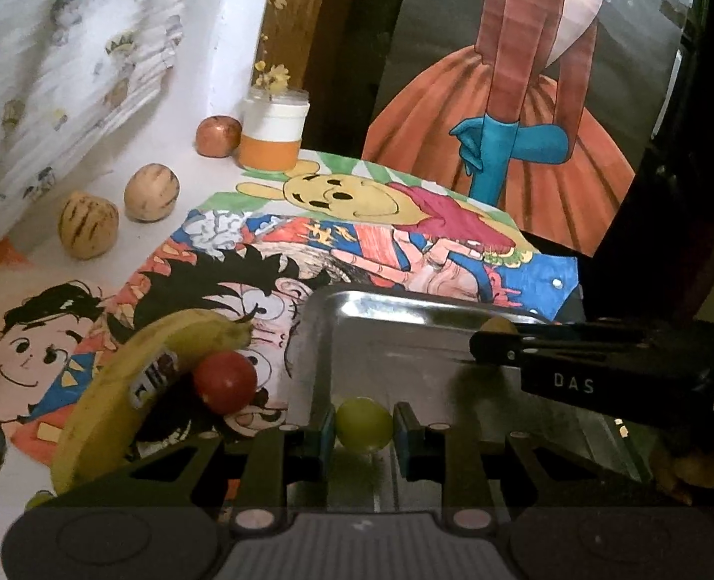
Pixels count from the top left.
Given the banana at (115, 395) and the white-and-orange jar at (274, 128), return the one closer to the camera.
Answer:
The banana
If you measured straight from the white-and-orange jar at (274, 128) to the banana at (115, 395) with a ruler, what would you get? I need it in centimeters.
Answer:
37.2cm
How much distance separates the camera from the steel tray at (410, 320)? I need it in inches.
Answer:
10.1in
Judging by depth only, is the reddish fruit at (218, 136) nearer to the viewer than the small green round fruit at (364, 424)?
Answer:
No
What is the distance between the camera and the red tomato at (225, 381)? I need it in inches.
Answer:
6.2in
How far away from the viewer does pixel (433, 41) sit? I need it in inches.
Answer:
22.8in
